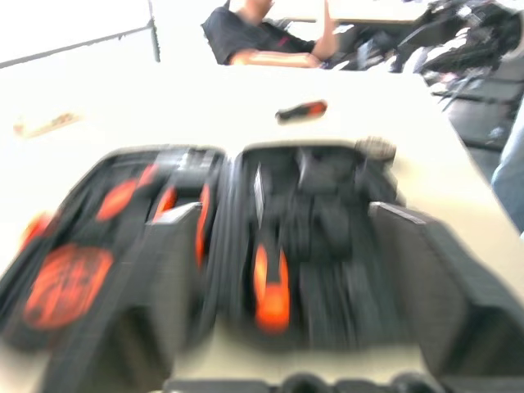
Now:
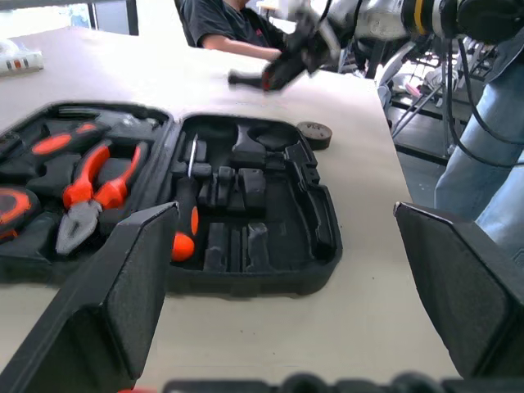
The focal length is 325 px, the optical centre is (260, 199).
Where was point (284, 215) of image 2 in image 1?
[373, 255]
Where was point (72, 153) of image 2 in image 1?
[139, 206]
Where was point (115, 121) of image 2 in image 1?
[173, 164]
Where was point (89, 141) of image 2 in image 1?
[152, 190]
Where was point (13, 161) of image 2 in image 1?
[85, 226]
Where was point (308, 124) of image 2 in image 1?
[367, 142]
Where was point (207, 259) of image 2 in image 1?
[312, 326]
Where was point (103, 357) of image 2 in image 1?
on the gripper
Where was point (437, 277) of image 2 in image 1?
on the gripper
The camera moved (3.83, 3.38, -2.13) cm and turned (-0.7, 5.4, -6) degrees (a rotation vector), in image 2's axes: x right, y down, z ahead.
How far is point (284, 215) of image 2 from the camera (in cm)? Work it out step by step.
Same point in image 1: (373, 255)
Lens distortion: small
Without the rotation = (373, 255) rotated by (0.7, -5.4, 6) degrees = (334, 259)
Disparity in x = 334 - 284 = 50 px
Pixels from centre = 334 - 260 = 74 px
Depth = (focal length * move right - pixels from centre * move ahead) / disparity = (325 * 3.83 - 74 * (-2.13)) / 50 = (1244.75 - (-157.62)) / 50 = 1402.37 / 50 = 28.0 cm
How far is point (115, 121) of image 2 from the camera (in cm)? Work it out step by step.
Same point in image 1: (173, 164)
Lens distortion: small
Without the rotation = (173, 164) rotated by (0.7, -5.4, 6) degrees = (144, 148)
Disparity in x = 144 - 115 = 29 px
Pixels from centre = 144 - 260 = -116 px
Depth = (focal length * move right - pixels from centre * move ahead) / disparity = (325 * 3.83 - (-116) * (-2.13)) / 29 = (1244.75 - 247.08) / 29 = 997.67 / 29 = 34.4 cm
